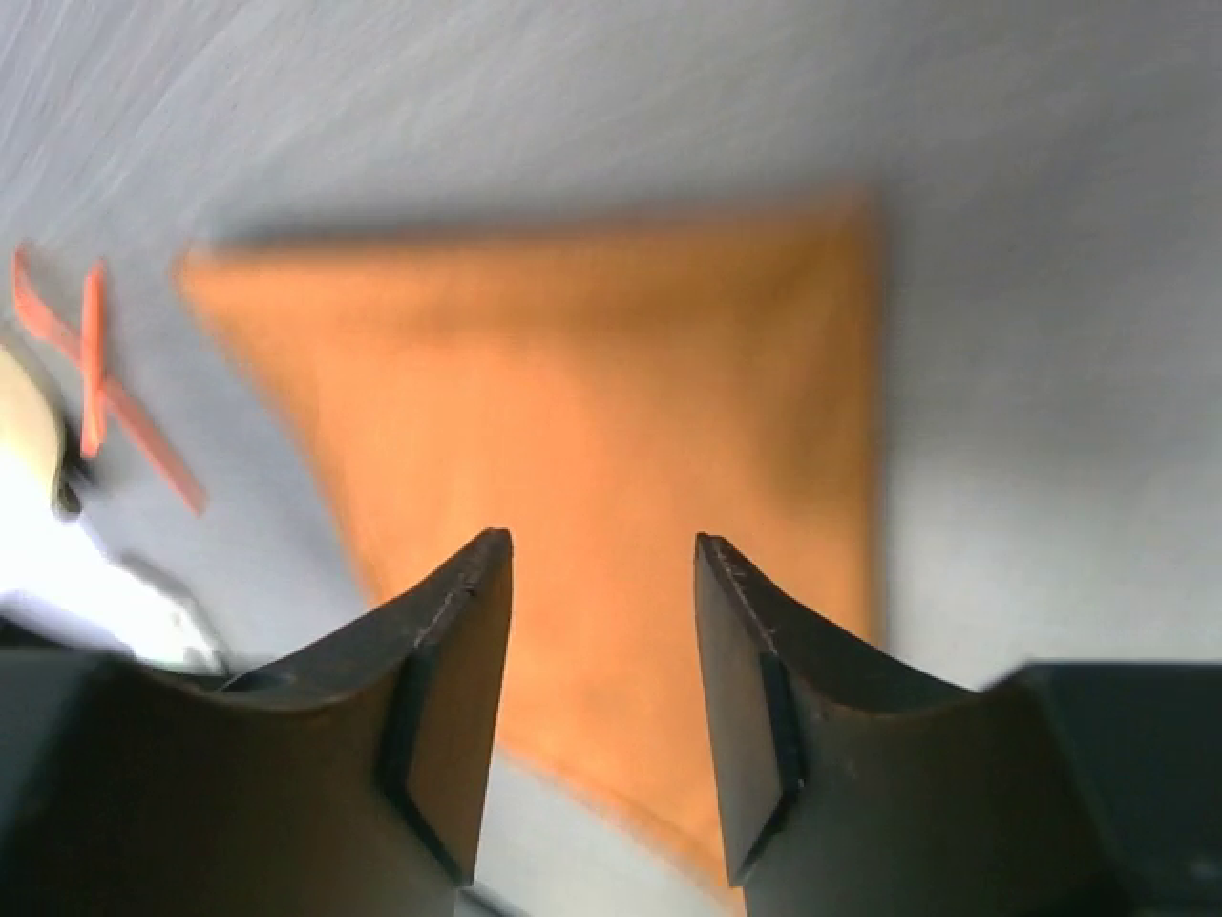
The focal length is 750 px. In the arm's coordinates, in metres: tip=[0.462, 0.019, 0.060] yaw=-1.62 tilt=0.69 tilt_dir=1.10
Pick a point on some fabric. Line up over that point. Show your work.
Fabric: pixel (608, 392)
Going straight down, the gripper lands at: (714, 449)
Error right in the picture ≈ -0.030 m
Error up in the picture ≈ 0.005 m
Picture right, in the arm's axes = (cos(yaw), sin(yaw)) = (cos(-1.62), sin(-1.62)) = (-0.049, -0.999)
Picture up, in the arm's axes = (-sin(yaw), cos(yaw)) = (0.999, -0.049)
Move = error right × picture right + error up × picture up = -0.030 × (-0.049, -0.999) + 0.005 × (0.999, -0.049) = (0.006, 0.030) m
Target = tip + move = (0.462, 0.019) + (0.006, 0.030) = (0.468, 0.049) m
Length of the move = √(0.006² + 0.030²) = 0.031 m
Lined up before moving (within 0.02 m)? 0.031 ≥ 0.02, so no
